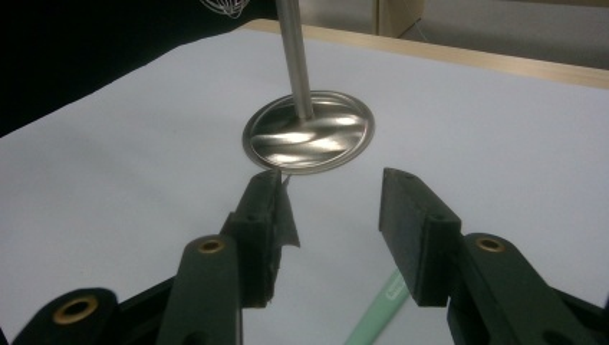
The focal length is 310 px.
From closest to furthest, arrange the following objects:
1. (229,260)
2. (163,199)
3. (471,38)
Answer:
1. (229,260)
2. (163,199)
3. (471,38)

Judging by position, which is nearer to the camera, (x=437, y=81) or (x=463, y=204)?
(x=463, y=204)

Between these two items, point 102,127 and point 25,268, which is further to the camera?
point 102,127

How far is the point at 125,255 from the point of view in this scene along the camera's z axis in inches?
10.50

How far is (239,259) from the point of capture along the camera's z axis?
71 mm

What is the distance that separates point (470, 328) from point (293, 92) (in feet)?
0.941

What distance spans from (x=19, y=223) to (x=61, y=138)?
14.1 cm

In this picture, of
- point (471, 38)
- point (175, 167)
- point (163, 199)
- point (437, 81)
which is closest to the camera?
point (163, 199)

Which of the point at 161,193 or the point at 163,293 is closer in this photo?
the point at 163,293

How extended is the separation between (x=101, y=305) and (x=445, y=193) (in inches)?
10.37

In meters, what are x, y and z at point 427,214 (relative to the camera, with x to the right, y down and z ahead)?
(0.030, 0.010, 0.074)

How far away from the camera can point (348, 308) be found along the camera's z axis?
211 mm

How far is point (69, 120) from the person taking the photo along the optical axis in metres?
0.439

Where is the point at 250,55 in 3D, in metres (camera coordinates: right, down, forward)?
(-0.084, -0.190, 0.501)

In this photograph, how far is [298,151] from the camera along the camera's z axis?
0.321 metres

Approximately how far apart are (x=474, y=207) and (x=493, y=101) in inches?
6.26

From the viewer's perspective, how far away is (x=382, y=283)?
8.62 inches

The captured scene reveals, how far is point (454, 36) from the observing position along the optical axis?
1789 millimetres

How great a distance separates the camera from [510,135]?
0.996 ft

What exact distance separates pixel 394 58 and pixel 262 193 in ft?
1.351

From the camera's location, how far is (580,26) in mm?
1674

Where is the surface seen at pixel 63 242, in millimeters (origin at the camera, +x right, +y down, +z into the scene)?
(-222, 64, 286)

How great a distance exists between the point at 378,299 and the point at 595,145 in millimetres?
251
